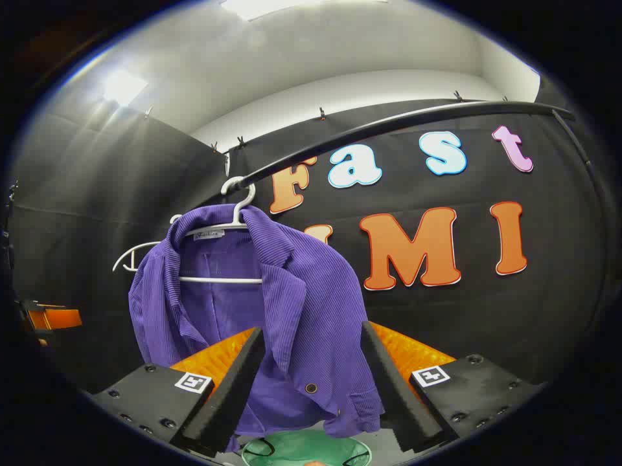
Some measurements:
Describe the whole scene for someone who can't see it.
A purple corduroy jacket hangs on a white hanger from a dark rail, with another white hanger beside it. Behind it is a black cloth backdrop with colorful cut-out letters, under a pale ceiling with bright lights. Two gripper fingers with orange parts and black-and-white square markers reach in from the bottom of the view.
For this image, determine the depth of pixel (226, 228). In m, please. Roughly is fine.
approximately 0.33 metres
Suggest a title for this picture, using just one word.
Jacket
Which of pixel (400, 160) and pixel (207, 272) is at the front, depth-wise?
pixel (207, 272)
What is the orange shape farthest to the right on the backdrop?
It is a large orange letter I.
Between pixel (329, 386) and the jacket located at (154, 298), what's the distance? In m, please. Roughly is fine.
approximately 0.34 metres
